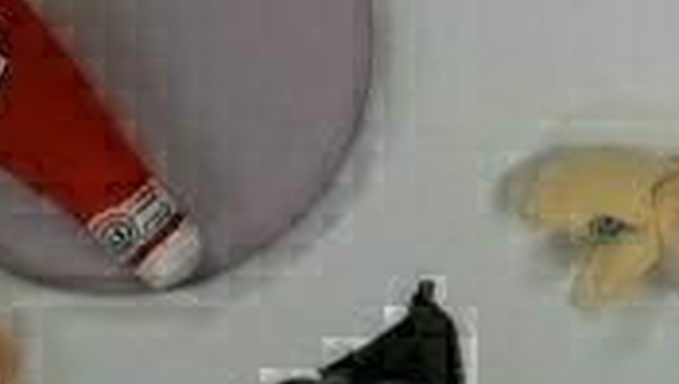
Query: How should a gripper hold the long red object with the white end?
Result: Gently, across its narrow width.
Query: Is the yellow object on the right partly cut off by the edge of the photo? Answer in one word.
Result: Yes
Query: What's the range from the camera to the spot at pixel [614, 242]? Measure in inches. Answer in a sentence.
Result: In camera coordinates, the spot at pixel [614, 242] has a depth of 22.7 in.
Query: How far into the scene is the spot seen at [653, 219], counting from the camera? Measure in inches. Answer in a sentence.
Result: The spot seen at [653, 219] is at a depth of 22.5 in.
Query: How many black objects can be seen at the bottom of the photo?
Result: There is one black object at the bottom.
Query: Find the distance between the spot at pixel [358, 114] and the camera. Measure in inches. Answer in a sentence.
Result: In camera coordinates, the spot at pixel [358, 114] has a depth of 23.0 in.
